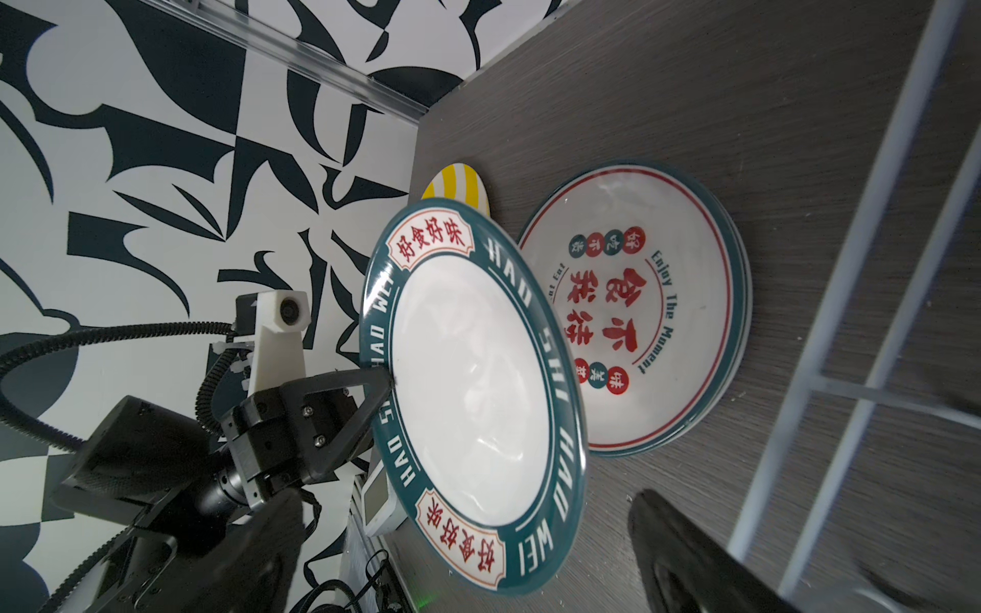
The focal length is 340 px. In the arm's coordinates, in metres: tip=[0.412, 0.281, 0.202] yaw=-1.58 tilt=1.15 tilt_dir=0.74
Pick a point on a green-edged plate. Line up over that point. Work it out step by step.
Green-edged plate: at (472, 392)
Where the gripper would land: (490, 508)
Offset right in the image ≈ -0.073 m
Offset up in the image ≈ 0.033 m
Image right, in the arm's axes = (cos(yaw), sin(yaw)) = (cos(-1.58), sin(-1.58)) = (-0.009, -1.000)
Image up, in the arm's axes = (-sin(yaw), cos(yaw)) = (1.000, -0.009)
Move = offset right × image right + offset up × image up = -0.073 × (-0.009, -1.000) + 0.033 × (1.000, -0.009) = (0.034, 0.073) m
New position = tip + move = (0.412, 0.281) + (0.034, 0.073) = (0.446, 0.354) m
Distance to move = √(0.034² + 0.073²) = 0.081 m
Lined up already (within 0.02 m)? 0.081 ≥ 0.02, so no
